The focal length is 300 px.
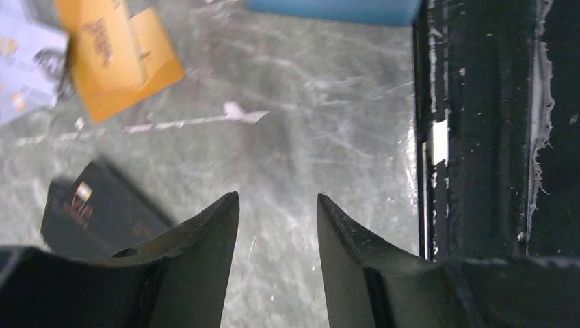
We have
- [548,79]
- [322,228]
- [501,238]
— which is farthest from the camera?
[501,238]

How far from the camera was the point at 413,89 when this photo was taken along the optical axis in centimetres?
20.0

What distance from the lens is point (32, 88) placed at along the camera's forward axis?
0.217m

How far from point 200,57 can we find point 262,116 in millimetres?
61

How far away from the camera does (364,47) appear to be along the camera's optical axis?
19.8 cm

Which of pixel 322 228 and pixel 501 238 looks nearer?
pixel 322 228

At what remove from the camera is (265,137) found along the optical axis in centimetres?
21.8

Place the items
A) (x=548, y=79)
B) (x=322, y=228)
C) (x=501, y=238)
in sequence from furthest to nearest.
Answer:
(x=501, y=238), (x=548, y=79), (x=322, y=228)

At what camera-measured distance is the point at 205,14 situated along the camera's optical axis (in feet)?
0.676

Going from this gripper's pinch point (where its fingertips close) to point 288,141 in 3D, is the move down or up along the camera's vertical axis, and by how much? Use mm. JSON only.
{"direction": "up", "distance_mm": 36}

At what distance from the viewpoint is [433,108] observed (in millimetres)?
200

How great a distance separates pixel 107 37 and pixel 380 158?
8.62 inches

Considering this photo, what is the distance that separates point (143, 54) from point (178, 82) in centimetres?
3.2

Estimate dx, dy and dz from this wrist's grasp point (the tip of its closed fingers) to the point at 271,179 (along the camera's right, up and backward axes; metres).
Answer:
(-0.008, 0.007, -0.074)

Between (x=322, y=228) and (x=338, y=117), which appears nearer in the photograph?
(x=322, y=228)

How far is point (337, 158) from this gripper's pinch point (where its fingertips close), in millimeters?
81

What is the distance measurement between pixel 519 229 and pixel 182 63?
269 mm

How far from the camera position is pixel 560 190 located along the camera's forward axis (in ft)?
0.642

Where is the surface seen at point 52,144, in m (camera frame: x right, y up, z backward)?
(-0.194, 0.017, -0.239)

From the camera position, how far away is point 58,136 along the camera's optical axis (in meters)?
0.237

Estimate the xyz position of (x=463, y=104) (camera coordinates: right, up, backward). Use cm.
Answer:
(11.7, 4.1, -19.7)

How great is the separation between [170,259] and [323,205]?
73 mm

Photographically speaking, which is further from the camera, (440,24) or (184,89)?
(184,89)

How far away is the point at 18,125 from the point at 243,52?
197 millimetres

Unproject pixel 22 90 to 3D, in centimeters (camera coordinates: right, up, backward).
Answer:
(-20.0, 5.6, -21.9)

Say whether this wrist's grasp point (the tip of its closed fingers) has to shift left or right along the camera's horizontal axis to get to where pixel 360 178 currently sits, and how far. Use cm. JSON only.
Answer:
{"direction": "right", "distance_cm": 5.8}

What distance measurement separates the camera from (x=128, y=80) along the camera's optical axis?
22.0cm
